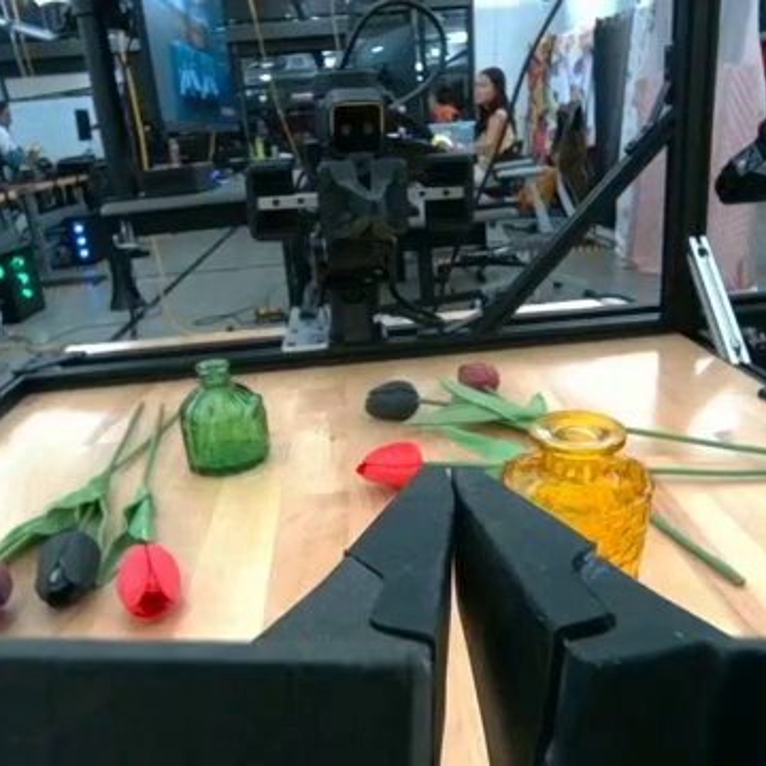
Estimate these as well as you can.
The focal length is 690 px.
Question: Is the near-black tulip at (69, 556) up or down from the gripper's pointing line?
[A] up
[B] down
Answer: [B]

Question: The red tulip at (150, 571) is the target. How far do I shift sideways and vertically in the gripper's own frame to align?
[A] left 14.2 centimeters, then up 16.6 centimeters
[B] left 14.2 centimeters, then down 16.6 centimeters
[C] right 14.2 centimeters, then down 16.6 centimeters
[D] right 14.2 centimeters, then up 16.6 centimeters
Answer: [B]

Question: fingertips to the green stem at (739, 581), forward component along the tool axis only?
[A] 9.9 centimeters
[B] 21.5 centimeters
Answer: [B]

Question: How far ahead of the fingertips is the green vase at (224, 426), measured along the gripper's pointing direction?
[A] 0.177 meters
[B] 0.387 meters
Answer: [B]

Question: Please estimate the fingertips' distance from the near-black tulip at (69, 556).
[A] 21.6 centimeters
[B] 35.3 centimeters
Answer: [B]

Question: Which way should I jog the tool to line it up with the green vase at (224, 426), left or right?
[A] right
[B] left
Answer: [B]

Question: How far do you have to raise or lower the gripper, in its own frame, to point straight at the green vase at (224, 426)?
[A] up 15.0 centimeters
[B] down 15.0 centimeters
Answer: [B]

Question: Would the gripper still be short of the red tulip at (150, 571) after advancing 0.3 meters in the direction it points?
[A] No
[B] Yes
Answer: [A]

